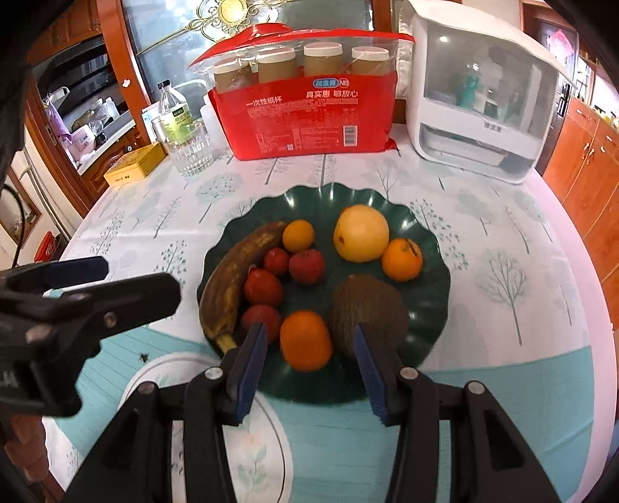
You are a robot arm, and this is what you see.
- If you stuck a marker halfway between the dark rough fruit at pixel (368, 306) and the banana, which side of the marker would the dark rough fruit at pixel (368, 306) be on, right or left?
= right
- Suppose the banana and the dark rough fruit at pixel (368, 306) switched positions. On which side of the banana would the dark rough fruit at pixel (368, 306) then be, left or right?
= left
